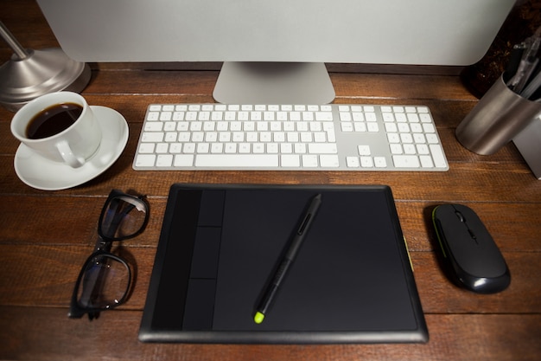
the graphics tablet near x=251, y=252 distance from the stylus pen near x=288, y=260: 42 millimetres
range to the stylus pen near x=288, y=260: 398 millimetres
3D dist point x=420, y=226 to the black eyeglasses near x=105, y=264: 364 millimetres
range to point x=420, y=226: 436 millimetres
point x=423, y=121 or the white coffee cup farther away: point x=423, y=121
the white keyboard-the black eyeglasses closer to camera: the black eyeglasses
